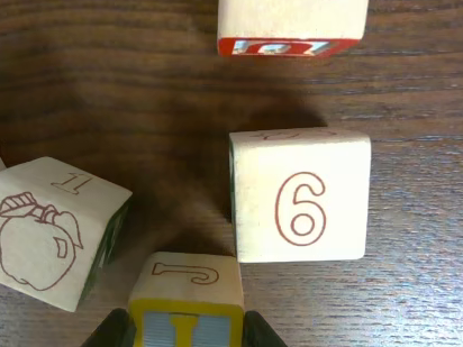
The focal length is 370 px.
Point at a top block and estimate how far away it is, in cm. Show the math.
Pixel: (272, 24)
Endpoints: (218, 25), (364, 25)
Size in the image = 364 − 218 = 146 px
Physical size ≈ 2.9 cm
Distance = focal length × physical size ÷ size in the image = 370 × 2.9 ÷ 146 = 7.3 cm
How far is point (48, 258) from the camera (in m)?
0.090
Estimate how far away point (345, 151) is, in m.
0.078
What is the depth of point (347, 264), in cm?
11.7
